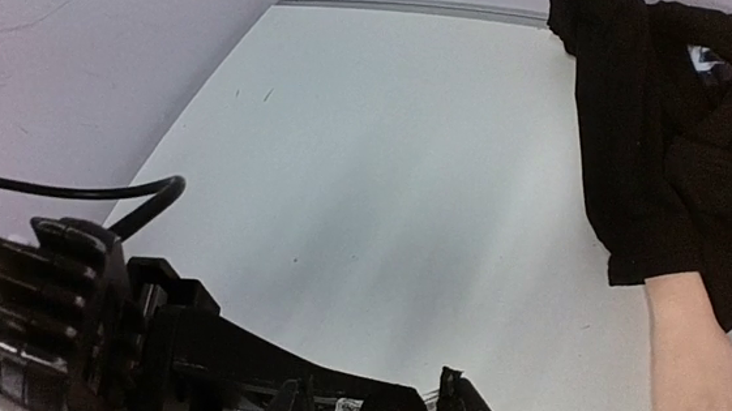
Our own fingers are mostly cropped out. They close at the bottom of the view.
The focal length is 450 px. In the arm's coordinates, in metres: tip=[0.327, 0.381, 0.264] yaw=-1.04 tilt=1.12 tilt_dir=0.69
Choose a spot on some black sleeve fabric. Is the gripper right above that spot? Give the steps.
Black sleeve fabric: at (638, 217)
Where the gripper would land: (424, 406)
Gap right in the picture ≈ 0.138 m
Gap up in the picture ≈ 0.135 m
Picture right, in the arm's axes = (cos(yaw), sin(yaw)) = (cos(-1.04), sin(-1.04)) = (0.506, -0.862)
Picture up, in the arm's axes = (-sin(yaw), cos(yaw)) = (0.862, 0.506)
Move = gap right × picture right + gap up × picture up = 0.138 × (0.506, -0.862) + 0.135 × (0.862, 0.506) = (0.186, -0.051) m
Target = tip + move = (0.327, 0.381) + (0.186, -0.051) = (0.513, 0.330) m
Length of the move = √(0.186² + (-0.051)²) = 0.193 m
Lined up (within 0.02 m)? 0.193 ≥ 0.02, so no
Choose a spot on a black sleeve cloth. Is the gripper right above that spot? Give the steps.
Black sleeve cloth: at (693, 172)
Where the gripper would land: (424, 406)
Gap right in the picture ≈ 0.197 m
Gap up in the picture ≈ 0.159 m
Picture right, in the arm's axes = (cos(yaw), sin(yaw)) = (cos(-1.04), sin(-1.04)) = (0.506, -0.862)
Picture up, in the arm's axes = (-sin(yaw), cos(yaw)) = (0.862, 0.506)
Move = gap right × picture right + gap up × picture up = 0.197 × (0.506, -0.862) + 0.159 × (0.862, 0.506) = (0.237, -0.089) m
Target = tip + move = (0.327, 0.381) + (0.237, -0.089) = (0.564, 0.292) m
Length of the move = √(0.237² + (-0.089)²) = 0.253 m
Lined up (within 0.02 m)? 0.253 ≥ 0.02, so no
